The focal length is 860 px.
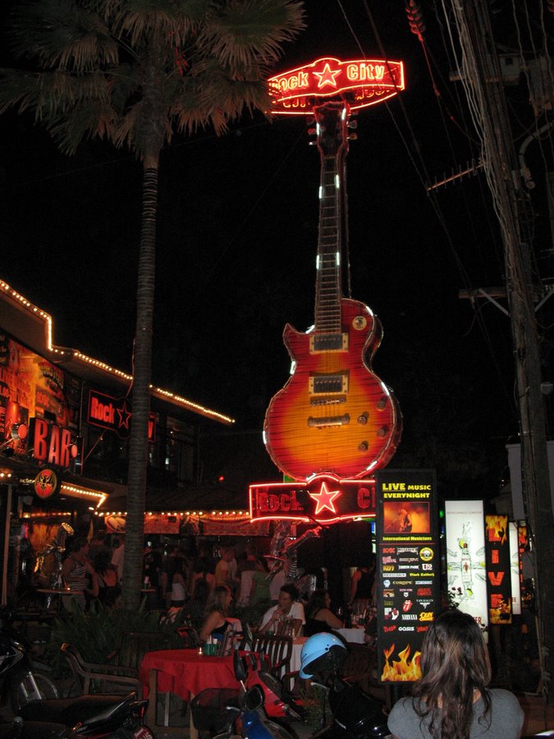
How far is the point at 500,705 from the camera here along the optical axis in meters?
3.49

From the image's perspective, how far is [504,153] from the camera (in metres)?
8.79

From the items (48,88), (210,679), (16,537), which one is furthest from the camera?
(16,537)

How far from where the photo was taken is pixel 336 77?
1743cm

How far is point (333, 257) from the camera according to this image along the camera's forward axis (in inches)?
635

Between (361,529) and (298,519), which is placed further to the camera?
(361,529)

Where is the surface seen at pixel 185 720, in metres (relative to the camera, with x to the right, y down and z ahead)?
(-1.10, 4.18, 10.35)

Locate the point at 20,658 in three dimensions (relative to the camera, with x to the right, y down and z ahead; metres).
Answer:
(-2.88, 3.24, 9.73)

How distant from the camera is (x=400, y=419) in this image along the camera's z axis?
15077 mm

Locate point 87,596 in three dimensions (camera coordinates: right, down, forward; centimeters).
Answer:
(-347, 415, 1584)

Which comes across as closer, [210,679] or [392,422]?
[210,679]

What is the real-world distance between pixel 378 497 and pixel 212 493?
14.2m

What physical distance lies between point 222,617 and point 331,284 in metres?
7.32

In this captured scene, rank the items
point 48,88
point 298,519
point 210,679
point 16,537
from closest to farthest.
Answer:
point 210,679
point 48,88
point 298,519
point 16,537

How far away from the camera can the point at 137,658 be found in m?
10.6

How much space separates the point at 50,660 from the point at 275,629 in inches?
119

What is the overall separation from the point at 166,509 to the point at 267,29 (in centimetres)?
1463

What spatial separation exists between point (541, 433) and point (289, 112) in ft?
27.5

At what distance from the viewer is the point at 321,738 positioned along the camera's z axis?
5.22 metres

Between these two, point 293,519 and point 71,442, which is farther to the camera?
point 71,442

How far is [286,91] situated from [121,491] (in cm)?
1392

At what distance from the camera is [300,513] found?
1564 centimetres

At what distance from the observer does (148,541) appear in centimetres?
2729
